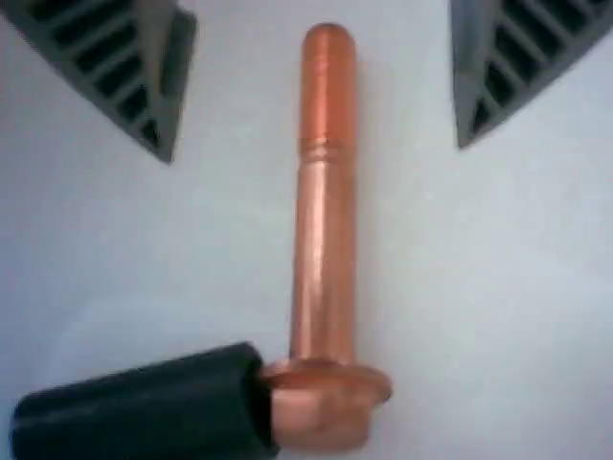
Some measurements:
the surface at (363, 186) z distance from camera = 168 mm
